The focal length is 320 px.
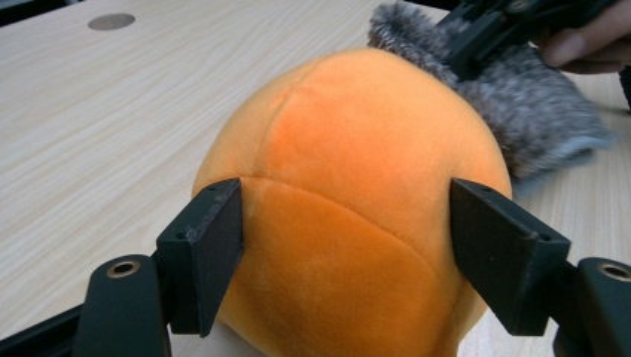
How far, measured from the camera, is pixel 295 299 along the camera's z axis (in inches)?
3.50

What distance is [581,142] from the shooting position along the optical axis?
14.3 centimetres

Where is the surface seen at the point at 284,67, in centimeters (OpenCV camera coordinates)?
(-2.9, -10.6, 30.6)

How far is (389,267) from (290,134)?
44 mm

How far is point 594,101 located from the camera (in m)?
0.282

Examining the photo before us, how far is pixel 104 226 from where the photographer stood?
18.4 cm

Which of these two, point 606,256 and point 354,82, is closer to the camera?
point 354,82

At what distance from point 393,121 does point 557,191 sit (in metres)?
0.184

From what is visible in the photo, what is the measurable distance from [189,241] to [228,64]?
281 mm

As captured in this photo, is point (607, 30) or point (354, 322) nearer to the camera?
point (354, 322)

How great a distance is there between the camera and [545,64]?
0.163 meters

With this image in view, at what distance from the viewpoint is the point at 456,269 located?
3.54 inches

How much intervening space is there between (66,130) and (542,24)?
12.22 inches

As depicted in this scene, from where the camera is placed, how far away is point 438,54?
0.154m

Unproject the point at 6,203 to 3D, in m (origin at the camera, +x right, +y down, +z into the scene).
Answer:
(-0.187, 0.015, 0.194)

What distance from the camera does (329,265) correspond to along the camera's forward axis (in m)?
0.086

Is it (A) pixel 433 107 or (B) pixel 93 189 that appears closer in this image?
(A) pixel 433 107
